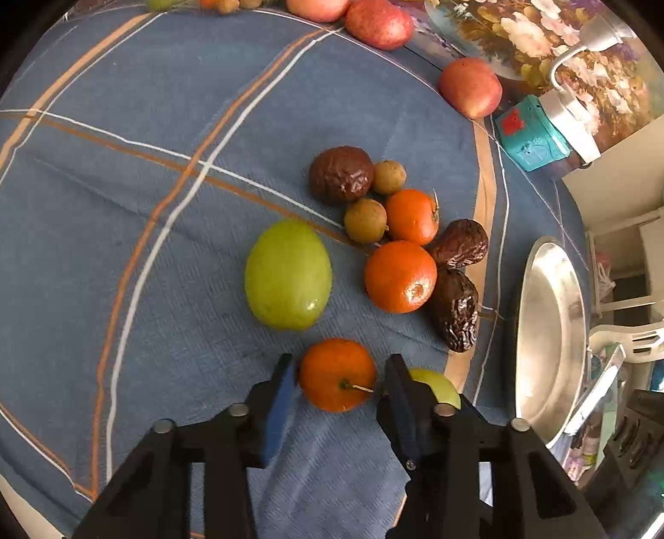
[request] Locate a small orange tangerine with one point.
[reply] (336, 373)
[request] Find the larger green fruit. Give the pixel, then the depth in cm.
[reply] (288, 273), 10.0 cm
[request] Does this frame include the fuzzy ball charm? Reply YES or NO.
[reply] NO
